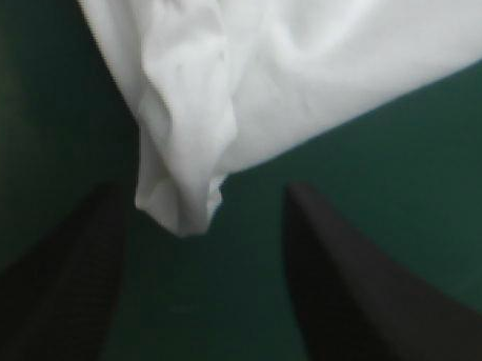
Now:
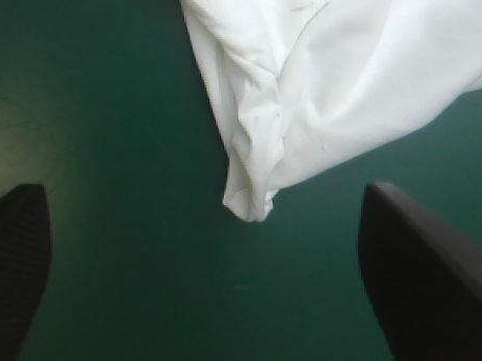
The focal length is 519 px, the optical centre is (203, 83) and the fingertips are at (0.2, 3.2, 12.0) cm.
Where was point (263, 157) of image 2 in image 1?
[196, 143]
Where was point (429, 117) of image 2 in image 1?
out of view
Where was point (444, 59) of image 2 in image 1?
out of view
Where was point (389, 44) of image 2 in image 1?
out of view
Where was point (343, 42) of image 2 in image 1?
out of view
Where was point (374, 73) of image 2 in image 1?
out of view
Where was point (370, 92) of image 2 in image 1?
out of view
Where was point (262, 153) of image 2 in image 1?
[194, 135]
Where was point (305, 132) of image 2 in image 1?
[273, 79]
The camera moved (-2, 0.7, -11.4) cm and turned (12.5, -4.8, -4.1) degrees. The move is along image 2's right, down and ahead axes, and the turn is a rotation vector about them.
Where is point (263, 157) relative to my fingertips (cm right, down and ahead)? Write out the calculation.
In image 1: (196, 143)
Lens distortion: small
With the camera's turn undone = (196, 143) rotated by (-12.5, 4.8, 4.1) degrees = (232, 264)
Disparity in y = 264 - 157 = 107 px
Pixels from centre = 264 - 83 = 181 px
Depth = (focal length * move down - pixels from centre * move ahead) / disparity = (519 * 0.7 - 181 * (-11.4)) / 107 = (363.3 - (-2063.4)) / 107 = 2426.7 / 107 = 22.7 cm
Right of the camera = (x - centre x) * depth / focal length = (263 - 203) * 22.7 / 519 = 2.6 cm
Down from the camera = (y - centre y) * depth / focal length = (157 - 83) * 22.7 / 519 = 3.2 cm
From the fingertips = (right, down, depth) - fingertips = (2.6, 3.2, 22.7) - (0.2, 3.2, 12.0) = (2.4, 0.0, 10.7) cm
Between the fingers? no
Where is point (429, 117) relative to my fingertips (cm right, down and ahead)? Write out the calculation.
In image 1: out of view, so can't triangulate
Depth: about 23.4 cm
Right of the camera = (x - centre x) * depth / focal length = (429 - 203) * 23.4 / 519 = 10.2 cm
Down from the camera = (y - centre y) * depth / focal length = (117 - 83) * 23.4 / 519 = 1.5 cm
From the fingertips = (right, down, depth) - fingertips = (10.2, 1.5, 23.4) - (0.2, 3.2, 12.0) = (10.0, -1.7, 11.4) cm
Between the fingers? no
